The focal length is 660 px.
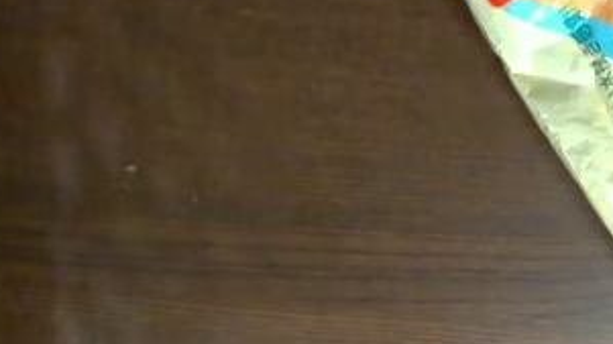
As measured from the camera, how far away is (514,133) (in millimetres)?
267

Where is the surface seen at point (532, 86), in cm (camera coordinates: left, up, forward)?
(-8.8, 3.4, 25.2)

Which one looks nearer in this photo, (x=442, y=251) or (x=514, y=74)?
(x=514, y=74)

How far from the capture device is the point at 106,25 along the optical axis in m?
0.282

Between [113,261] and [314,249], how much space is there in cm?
8.4

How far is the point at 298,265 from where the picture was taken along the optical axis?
0.934ft

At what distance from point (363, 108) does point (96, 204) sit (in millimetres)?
117

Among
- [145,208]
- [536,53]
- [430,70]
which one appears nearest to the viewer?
[536,53]

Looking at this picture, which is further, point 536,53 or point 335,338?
point 335,338

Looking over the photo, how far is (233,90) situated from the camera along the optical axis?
27.9 cm

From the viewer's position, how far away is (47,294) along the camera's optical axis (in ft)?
0.980

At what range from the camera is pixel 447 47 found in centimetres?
26.6

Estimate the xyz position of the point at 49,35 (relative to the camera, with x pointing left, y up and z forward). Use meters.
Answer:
(0.097, 0.052, 0.285)

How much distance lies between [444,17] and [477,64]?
0.073 ft

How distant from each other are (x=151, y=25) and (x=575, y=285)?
204 millimetres

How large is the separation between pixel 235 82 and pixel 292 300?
93mm

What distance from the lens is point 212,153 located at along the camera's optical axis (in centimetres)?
28.3

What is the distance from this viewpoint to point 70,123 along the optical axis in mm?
288

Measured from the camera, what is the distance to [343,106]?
27.4 cm

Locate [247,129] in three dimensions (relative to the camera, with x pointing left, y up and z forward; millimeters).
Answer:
(22, 17, 280)

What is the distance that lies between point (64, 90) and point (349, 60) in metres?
0.113

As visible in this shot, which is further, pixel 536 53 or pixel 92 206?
pixel 92 206

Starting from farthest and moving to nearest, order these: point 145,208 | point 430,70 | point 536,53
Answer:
point 145,208 > point 430,70 > point 536,53
